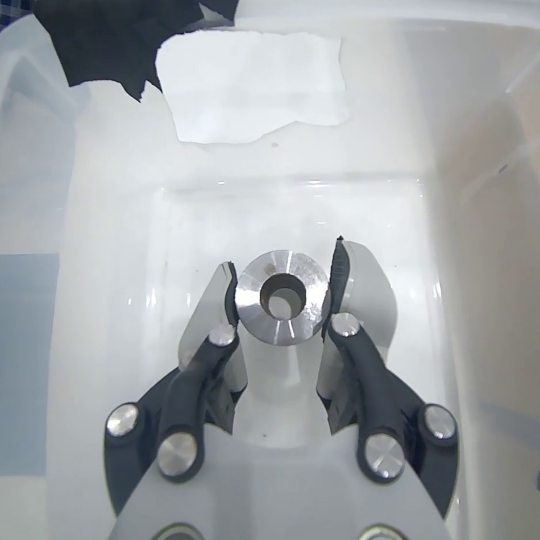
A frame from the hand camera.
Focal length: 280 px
Question: how long is the torn white label at x=258, y=88
Reply in plain English.
Answer: Around 0.070 m, longest side.

